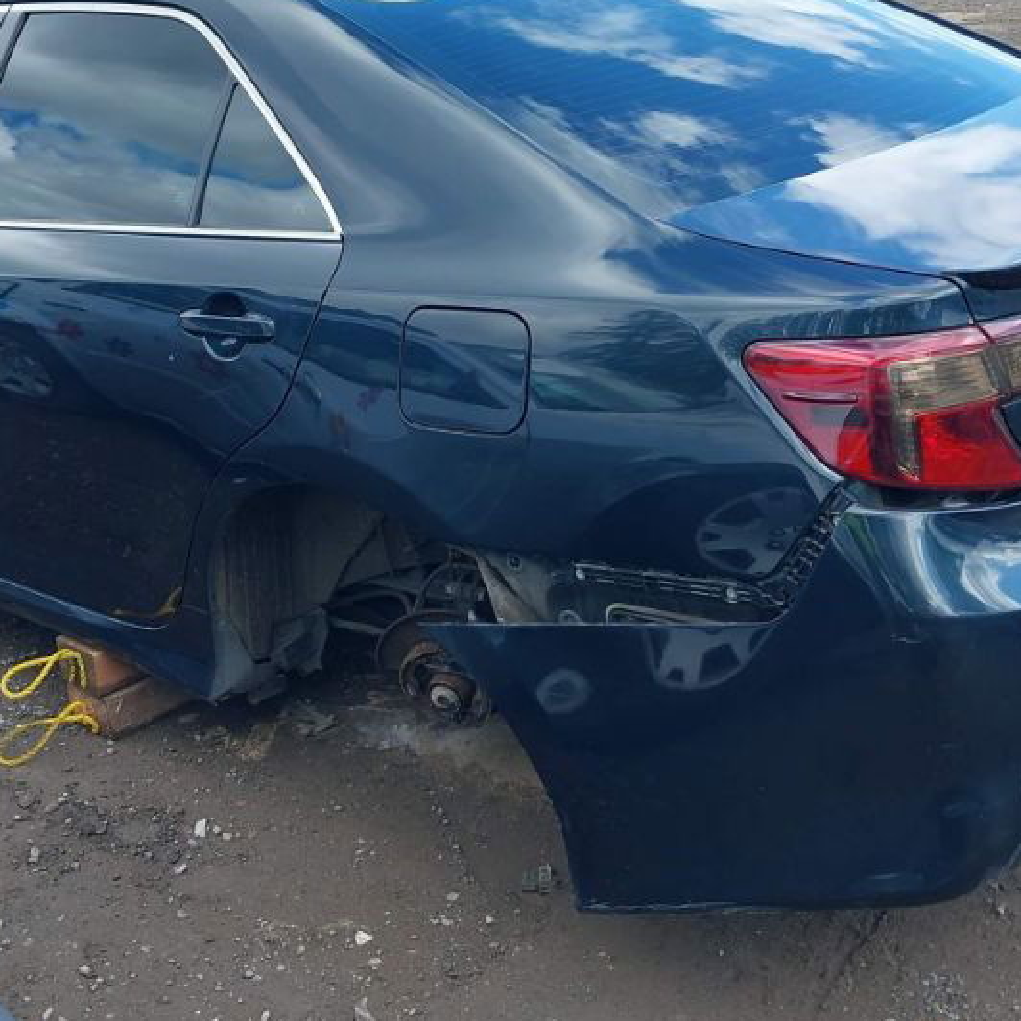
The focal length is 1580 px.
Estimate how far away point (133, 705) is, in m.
3.60
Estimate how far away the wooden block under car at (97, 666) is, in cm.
360.4
